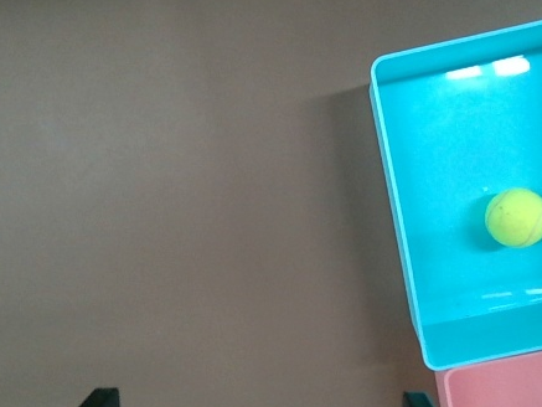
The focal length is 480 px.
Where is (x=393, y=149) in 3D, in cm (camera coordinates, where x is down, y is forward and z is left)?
(-6.3, 55.7, -14.4)

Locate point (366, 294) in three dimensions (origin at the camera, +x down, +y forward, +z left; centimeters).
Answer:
(11.1, 57.3, -11.6)

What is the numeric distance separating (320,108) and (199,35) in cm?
16.4

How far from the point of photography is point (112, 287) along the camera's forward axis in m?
0.60

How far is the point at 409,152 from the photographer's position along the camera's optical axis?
55.6cm

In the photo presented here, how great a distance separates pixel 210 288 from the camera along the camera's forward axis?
1.930ft

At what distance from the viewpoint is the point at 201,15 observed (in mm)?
566

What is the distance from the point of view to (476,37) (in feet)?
1.45

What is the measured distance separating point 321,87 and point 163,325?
34.7 centimetres

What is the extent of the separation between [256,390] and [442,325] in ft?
0.80

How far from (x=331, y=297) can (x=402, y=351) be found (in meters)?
0.11

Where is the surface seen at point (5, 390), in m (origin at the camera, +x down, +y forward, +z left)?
(0.240, 0.618, 0.340)

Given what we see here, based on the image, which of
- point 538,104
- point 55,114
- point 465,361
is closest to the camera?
point 465,361

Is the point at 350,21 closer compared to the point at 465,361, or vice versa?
the point at 465,361

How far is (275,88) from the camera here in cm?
56.5

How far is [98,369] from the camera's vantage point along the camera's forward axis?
1.990ft

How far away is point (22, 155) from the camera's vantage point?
0.60m

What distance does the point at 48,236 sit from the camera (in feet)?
1.97

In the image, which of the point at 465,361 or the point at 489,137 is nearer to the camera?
the point at 465,361

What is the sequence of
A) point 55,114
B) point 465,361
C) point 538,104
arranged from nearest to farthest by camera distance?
point 465,361 < point 538,104 < point 55,114

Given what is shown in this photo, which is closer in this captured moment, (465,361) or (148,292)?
(465,361)

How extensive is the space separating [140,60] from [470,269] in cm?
46.2

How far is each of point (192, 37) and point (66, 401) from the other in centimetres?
47.9
